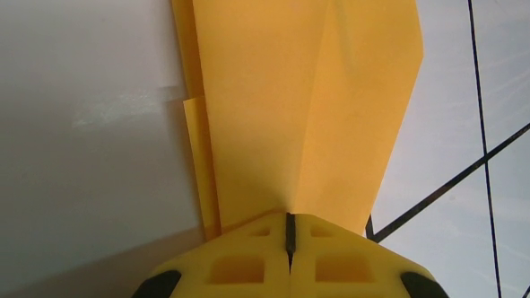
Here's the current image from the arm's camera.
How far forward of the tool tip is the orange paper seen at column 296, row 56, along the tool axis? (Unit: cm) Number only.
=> 2.4
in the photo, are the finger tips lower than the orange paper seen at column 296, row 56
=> yes
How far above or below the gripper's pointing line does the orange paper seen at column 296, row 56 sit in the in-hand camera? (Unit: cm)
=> 4.0 up
